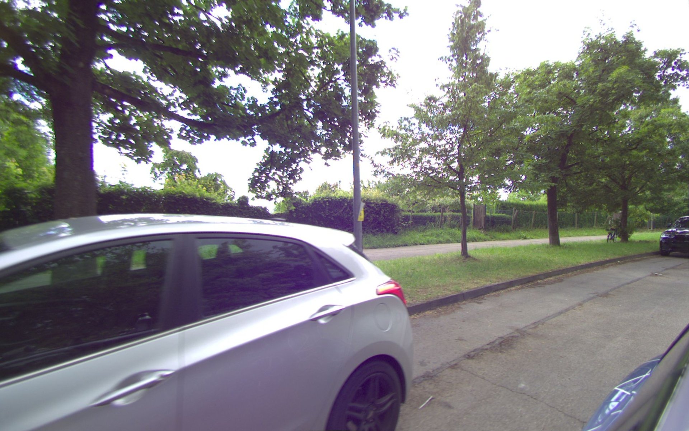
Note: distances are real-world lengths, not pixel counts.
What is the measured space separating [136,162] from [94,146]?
1708mm

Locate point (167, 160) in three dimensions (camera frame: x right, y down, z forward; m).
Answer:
(-10.97, -3.12, 22.67)

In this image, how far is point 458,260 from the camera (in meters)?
10.3

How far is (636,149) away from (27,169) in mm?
29372

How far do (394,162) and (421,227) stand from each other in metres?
12.4

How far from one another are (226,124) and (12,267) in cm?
507

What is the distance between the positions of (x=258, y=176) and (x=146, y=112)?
10.4 ft

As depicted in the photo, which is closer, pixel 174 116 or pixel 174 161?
pixel 174 116

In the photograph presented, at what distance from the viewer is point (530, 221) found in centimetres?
2736

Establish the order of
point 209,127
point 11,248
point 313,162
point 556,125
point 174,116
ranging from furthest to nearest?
point 556,125 → point 313,162 → point 209,127 → point 174,116 → point 11,248

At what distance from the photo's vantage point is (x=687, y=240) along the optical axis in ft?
45.0

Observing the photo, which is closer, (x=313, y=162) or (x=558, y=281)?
(x=313, y=162)

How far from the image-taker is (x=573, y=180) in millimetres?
19276

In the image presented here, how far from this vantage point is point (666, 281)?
841 cm

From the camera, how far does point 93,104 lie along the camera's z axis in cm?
496

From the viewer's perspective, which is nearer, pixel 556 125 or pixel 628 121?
pixel 556 125

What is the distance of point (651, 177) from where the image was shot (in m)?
15.9

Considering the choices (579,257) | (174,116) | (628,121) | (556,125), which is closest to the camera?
(174,116)

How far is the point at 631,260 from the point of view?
12053 millimetres

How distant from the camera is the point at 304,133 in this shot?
28.3 feet

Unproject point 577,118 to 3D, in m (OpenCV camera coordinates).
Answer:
(8.18, -3.08, 12.27)

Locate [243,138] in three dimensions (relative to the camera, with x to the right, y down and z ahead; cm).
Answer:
(-190, -138, 701)

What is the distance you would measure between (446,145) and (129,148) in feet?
26.1
